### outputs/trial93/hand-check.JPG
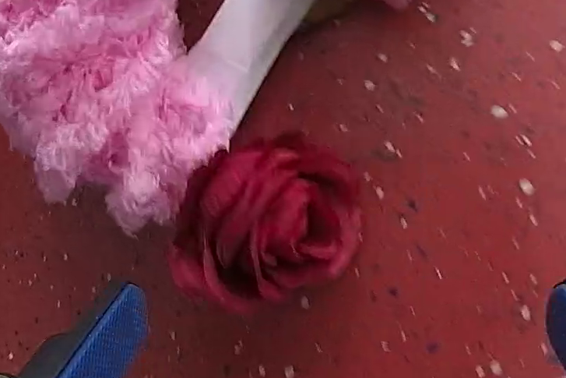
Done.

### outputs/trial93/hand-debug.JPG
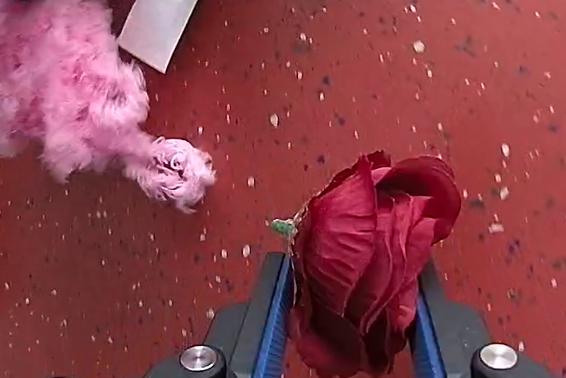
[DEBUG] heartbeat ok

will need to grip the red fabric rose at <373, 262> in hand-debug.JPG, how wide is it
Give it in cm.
2.8 centimeters
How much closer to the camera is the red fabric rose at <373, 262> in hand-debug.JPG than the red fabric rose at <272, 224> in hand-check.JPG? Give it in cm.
2.3 centimeters
